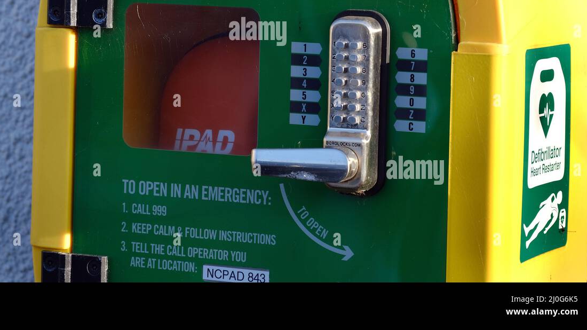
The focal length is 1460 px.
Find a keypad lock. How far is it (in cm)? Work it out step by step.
Location: (345, 112)
Edges: (324, 180), (375, 13)
Size in the image = √((375 − 324)² + (180 − 13)²) = 175 px
Physical size ≈ 14.3 cm
Depth = focal length × physical size ÷ size in the image = 1460 × 14.3 ÷ 175 = 119.3 cm
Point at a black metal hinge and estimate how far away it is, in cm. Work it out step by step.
Location: (73, 267)
Edges: (41, 266), (108, 269)
Size in the image = √((108 − 41)² + (269 − 266)²) = 67 px
Physical size ≈ 5.9 cm
Depth = focal length × physical size ÷ size in the image = 1460 × 5.9 ÷ 67 = 128.6 cm
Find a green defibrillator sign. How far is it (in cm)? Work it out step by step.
Location: (547, 151)
Edges: (542, 253), (551, 46)
Size in the image = √((551 − 542)² + (253 − 46)²) = 207 px
Physical size ≈ 17.6 cm
Depth = focal length × physical size ÷ size in the image = 1460 × 17.6 ÷ 207 = 124.1 cm
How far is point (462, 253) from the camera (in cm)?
116.9
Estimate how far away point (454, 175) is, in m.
1.166
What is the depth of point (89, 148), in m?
1.291
